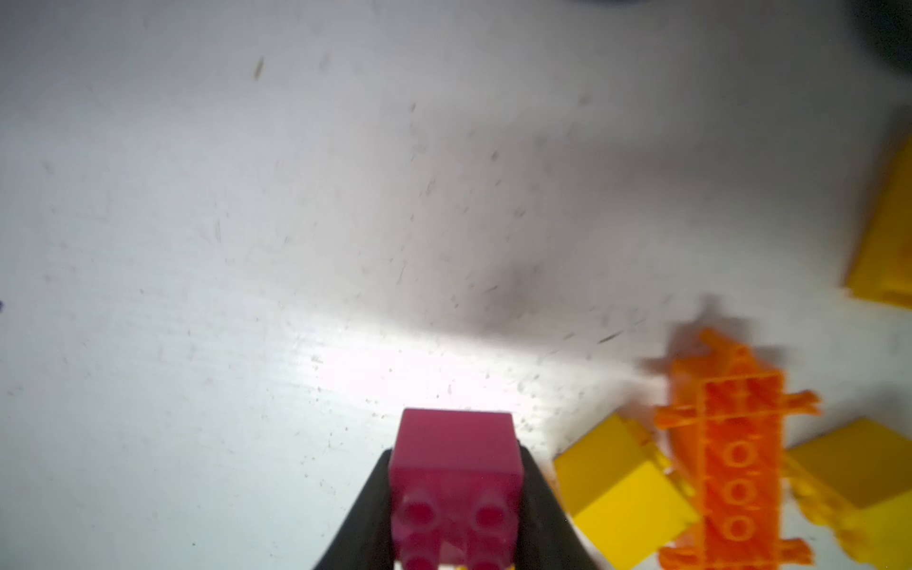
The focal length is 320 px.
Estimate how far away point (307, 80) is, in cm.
13.7
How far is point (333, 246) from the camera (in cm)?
14.7
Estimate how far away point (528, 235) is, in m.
0.141
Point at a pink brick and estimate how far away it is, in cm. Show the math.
Position in the image: (454, 464)
Edges: (391, 489), (520, 489)
Apparent span = 520 - 391 = 129 px
True span ≈ 3.1 cm
Distance = focal length * true span / apparent span = 320 * 3.1 / 129 = 7.7 cm
